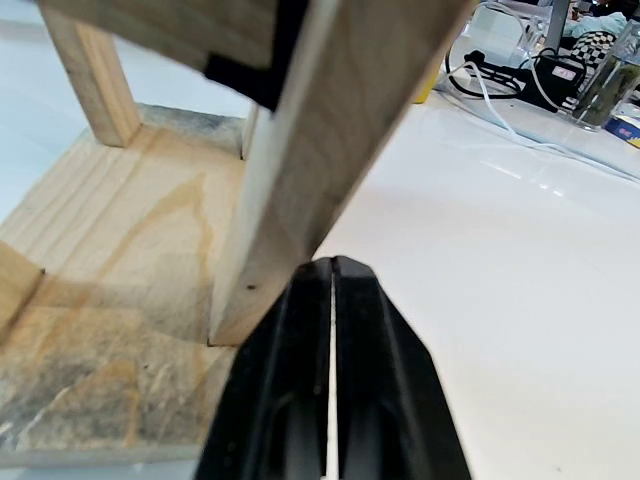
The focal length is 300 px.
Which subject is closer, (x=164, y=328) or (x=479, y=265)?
(x=164, y=328)

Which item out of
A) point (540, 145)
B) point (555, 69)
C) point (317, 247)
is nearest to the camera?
point (317, 247)

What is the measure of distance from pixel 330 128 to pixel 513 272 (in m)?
0.21

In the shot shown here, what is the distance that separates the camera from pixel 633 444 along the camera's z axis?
0.467 feet

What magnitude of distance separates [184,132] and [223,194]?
8.4cm

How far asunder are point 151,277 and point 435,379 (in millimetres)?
139

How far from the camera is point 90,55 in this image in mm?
168

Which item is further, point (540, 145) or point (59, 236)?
point (540, 145)

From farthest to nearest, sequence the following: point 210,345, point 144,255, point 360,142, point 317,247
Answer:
1. point 144,255
2. point 210,345
3. point 317,247
4. point 360,142

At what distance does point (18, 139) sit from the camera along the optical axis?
8.87 inches

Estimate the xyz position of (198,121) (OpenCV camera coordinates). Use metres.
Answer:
(-0.110, -0.114, 0.261)

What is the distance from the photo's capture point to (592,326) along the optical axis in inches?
7.59

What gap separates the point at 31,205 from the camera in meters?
0.17

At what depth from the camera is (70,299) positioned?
0.436 feet

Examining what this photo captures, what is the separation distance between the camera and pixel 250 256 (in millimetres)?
90

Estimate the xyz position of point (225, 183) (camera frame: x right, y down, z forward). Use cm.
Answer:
(-7.1, -5.0, 21.4)

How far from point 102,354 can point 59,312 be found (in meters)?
0.03

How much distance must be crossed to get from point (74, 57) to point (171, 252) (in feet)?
0.40

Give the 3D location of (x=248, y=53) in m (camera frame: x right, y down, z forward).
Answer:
(-0.016, -0.041, 0.061)

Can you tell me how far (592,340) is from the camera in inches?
7.25

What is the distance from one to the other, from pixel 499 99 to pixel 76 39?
0.60m

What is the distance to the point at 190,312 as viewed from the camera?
13.8 centimetres

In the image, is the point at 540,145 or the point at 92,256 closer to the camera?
the point at 92,256
